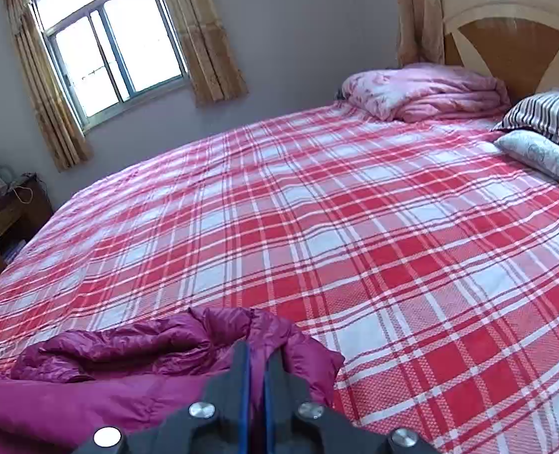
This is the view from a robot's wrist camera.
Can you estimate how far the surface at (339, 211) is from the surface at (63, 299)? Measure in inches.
~20.9in

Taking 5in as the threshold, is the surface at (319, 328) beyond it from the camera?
yes

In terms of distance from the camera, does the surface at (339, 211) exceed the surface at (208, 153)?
no

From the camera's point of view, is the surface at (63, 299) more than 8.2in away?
yes

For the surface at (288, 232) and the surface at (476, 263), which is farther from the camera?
The farther one is the surface at (288, 232).

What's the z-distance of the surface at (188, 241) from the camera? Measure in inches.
Its depth is about 20.3in.

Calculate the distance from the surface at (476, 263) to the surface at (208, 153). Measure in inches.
Close to 37.8in.

